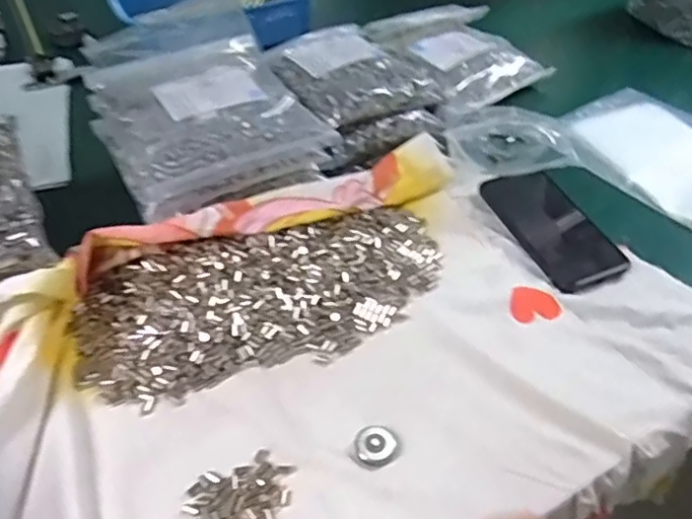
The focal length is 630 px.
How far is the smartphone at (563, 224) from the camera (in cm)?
63.8
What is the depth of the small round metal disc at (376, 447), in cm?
47.0
